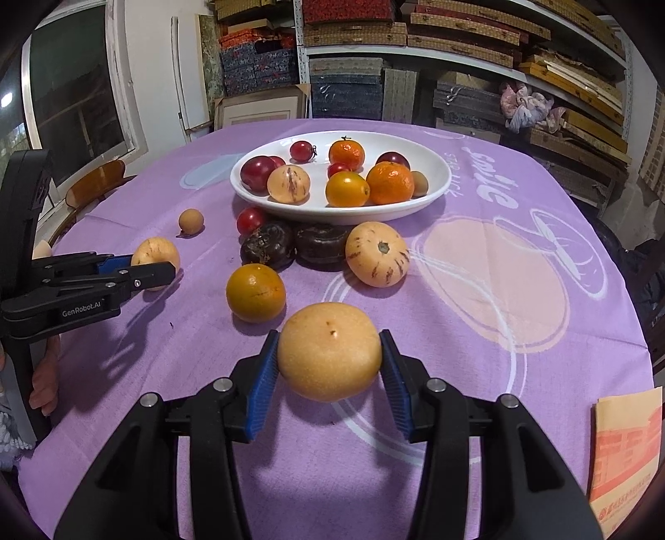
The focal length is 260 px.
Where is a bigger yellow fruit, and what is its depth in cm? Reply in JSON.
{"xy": [328, 349], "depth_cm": 9.5}
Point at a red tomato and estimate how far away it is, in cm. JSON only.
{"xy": [250, 218], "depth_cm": 21.4}
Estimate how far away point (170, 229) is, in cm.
26.0
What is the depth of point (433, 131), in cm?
53.0
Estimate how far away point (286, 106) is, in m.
1.174
